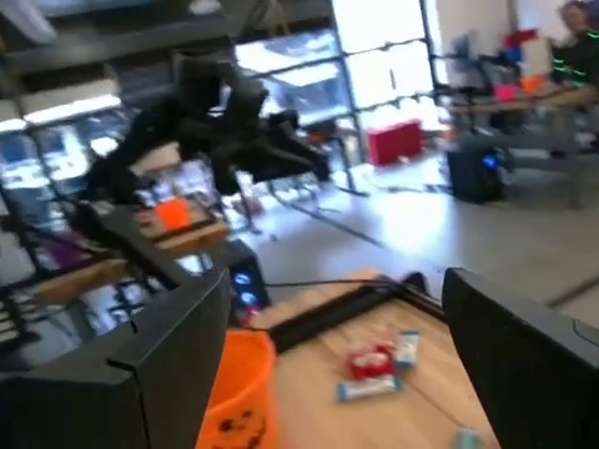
Is the surface at (190,151) nearer the camera than the surface at (421,34), or is it the reverse? Reply in plain English.
Closer: the surface at (190,151)
How far away from the viewer does the surface at (438,241) sit? Reply in plain English.
The camera is 3.10 m from the surface at (438,241).
If you measured from the camera, would the surface at (514,226) or the surface at (308,53) be closer? Reply in plain English.
The surface at (514,226), I think.
When you look at this photo, can you tell me which of the two, the surface at (338,82) or the surface at (595,377), is positioned farther away from the camera that took it? Reply in plain English.
The surface at (338,82) is farther.
The surface at (308,53) from the surface at (438,241), distance? Reply in plain English.
They're about 2.69 m apart.
How far apart are the surface at (595,377) and the surface at (338,82) in real space, point to point? Reply in plain English.
4.94 m
